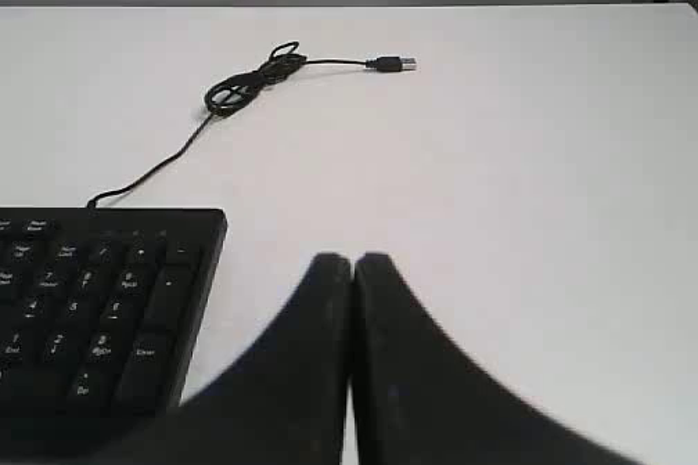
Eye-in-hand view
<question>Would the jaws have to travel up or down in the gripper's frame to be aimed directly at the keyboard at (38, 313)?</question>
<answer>Down.</answer>
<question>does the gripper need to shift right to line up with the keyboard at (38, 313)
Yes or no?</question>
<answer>No.</answer>
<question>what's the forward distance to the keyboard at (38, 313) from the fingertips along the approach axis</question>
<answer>6.4 inches.</answer>
